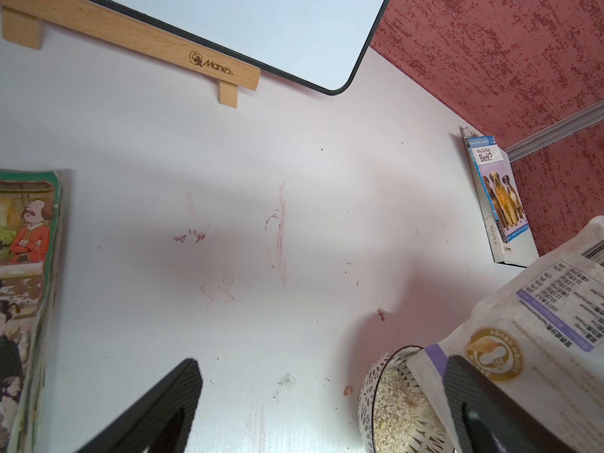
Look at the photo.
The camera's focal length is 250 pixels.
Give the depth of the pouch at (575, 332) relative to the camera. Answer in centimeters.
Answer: around 17.2 cm
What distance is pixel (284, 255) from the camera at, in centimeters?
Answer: around 27.4 cm
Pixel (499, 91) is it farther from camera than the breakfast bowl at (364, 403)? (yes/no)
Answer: yes
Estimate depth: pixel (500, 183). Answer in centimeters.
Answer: around 55.4 cm
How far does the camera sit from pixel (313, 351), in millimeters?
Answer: around 259 mm
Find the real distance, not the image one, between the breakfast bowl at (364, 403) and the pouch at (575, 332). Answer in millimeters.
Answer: around 174 mm
